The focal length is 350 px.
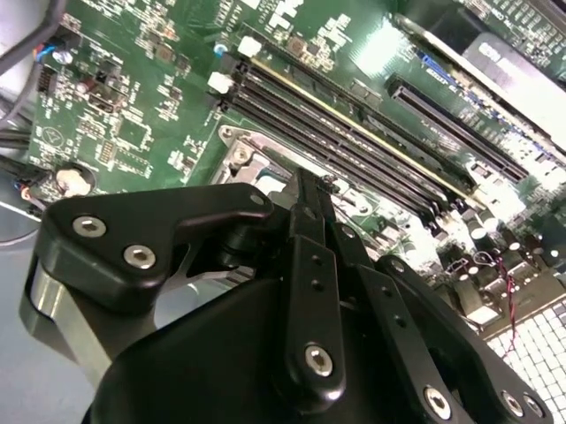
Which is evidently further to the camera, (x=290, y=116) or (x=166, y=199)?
(x=290, y=116)

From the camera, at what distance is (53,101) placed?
187 mm

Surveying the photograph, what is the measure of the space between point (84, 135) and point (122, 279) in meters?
0.166

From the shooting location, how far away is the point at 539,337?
0.204m

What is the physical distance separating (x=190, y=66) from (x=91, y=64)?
5.0 centimetres

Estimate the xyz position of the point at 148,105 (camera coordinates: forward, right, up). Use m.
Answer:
(0.185, -0.071, 0.056)

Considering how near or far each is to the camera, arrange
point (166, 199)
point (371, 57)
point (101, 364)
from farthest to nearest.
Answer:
point (371, 57)
point (166, 199)
point (101, 364)

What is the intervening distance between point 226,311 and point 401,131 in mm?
144

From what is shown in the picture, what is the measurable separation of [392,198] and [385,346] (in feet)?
0.461

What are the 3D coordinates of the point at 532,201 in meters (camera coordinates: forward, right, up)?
(0.206, 0.149, 0.005)

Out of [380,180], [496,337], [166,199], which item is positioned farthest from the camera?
[496,337]

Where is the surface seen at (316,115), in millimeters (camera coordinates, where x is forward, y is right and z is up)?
(181, 18, 49)

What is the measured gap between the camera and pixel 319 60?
16.6cm

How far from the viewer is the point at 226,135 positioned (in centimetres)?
19.3

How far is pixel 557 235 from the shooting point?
0.692ft

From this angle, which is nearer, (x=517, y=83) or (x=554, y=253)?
(x=517, y=83)

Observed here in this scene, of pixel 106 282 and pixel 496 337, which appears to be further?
pixel 496 337

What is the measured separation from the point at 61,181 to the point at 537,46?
0.261m

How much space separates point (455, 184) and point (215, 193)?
125mm

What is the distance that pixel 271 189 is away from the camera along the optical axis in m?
0.201

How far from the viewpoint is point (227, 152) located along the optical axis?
0.631 feet

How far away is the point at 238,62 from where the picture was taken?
0.497ft

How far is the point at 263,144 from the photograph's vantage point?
0.630ft
